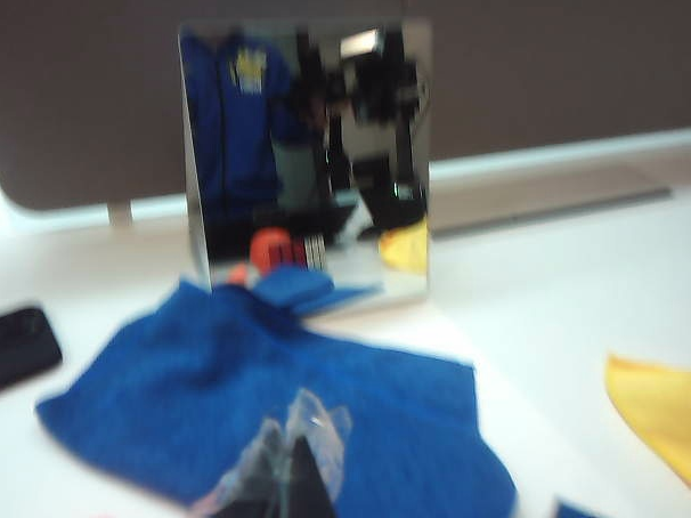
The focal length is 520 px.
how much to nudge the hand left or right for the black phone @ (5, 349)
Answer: 24.5 centimeters left.
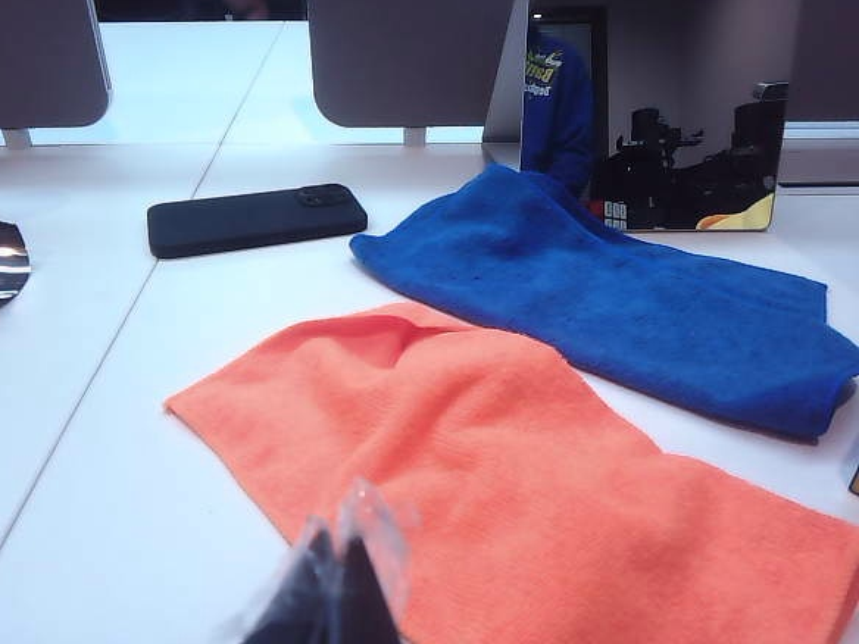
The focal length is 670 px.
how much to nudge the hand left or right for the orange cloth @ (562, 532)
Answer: 6.9 centimeters right.
